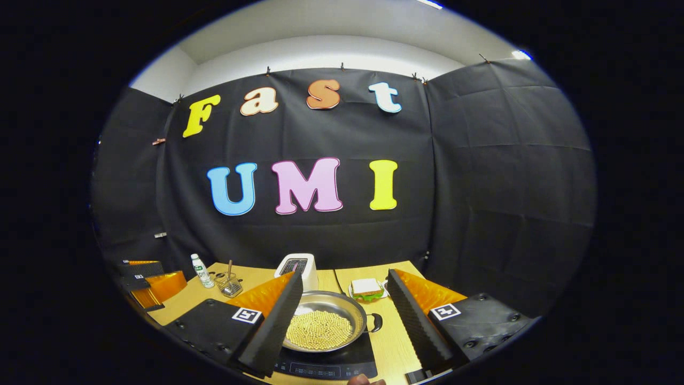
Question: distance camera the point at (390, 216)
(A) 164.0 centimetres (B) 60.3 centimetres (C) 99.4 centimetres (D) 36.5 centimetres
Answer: (C)

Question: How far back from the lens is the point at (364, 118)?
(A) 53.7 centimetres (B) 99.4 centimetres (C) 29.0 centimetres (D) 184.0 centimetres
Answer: (B)

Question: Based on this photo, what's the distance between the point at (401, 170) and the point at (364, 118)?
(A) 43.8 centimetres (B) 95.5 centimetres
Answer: (A)

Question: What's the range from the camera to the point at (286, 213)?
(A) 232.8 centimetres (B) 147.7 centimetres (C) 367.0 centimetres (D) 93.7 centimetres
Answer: (D)

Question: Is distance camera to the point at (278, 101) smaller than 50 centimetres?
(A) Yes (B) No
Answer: (B)

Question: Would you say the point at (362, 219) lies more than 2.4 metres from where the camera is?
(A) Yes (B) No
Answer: (B)

